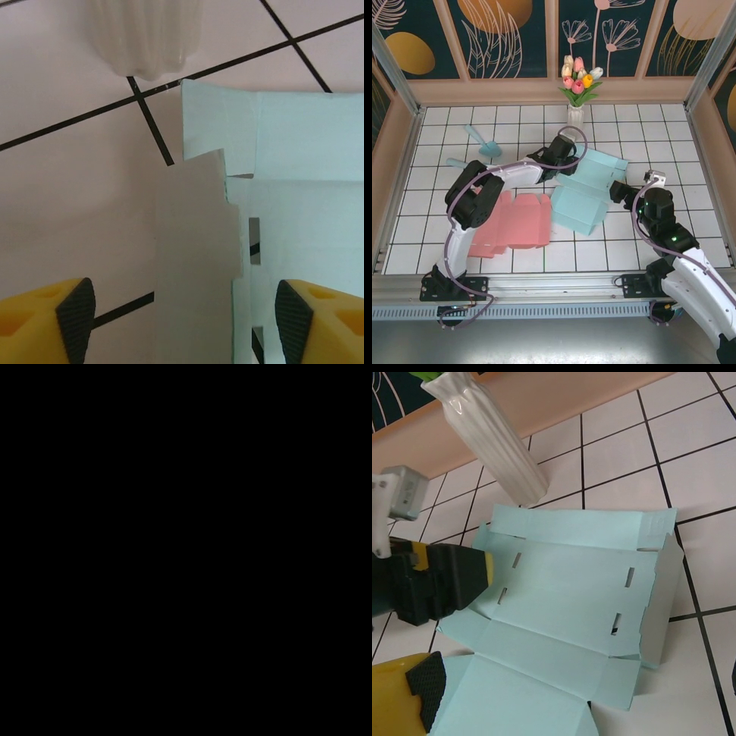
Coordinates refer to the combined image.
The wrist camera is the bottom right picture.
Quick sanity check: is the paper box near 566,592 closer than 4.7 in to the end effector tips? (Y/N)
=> N.
